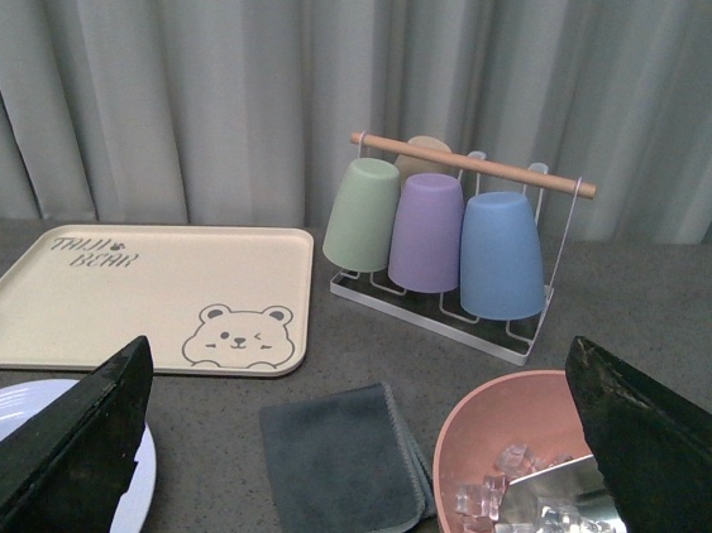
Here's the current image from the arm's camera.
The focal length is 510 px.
1. Is the gap between the fingertips and the folded grey cloth near (339, 459) smaller than 200 mm?
No
